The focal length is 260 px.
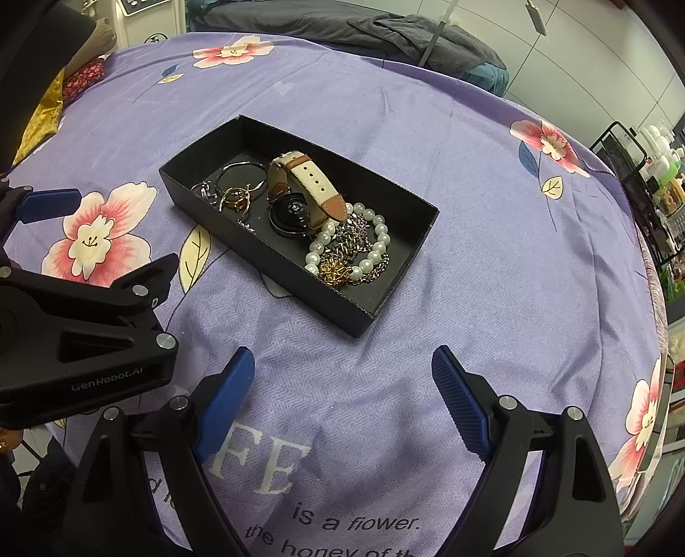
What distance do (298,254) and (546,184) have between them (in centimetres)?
33.9

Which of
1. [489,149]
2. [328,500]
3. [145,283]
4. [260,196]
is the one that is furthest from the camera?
[489,149]

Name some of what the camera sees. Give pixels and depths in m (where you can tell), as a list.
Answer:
- shallow black box [274, 262]: 0.150 m
- thin silver bangle [244, 172]
- pearl bracelet [373, 257]
- watch [293, 212]: 0.191 m

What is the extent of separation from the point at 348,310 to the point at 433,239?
0.109 metres

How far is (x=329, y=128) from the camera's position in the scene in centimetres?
25.9

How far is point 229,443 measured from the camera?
0.397 ft

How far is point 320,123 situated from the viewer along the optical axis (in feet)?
0.863

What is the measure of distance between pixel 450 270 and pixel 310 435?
0.501 ft

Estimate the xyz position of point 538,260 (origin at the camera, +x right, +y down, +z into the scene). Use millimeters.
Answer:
(197, -17, 209)

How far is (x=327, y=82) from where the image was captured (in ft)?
1.020

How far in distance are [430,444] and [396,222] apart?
16.0 centimetres

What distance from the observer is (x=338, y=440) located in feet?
0.429

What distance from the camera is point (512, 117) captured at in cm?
31.2

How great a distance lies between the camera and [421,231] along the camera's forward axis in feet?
0.608

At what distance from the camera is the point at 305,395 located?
142mm

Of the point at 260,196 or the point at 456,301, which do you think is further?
the point at 260,196

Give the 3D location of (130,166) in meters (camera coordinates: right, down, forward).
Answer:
(-0.231, -0.120, 0.200)
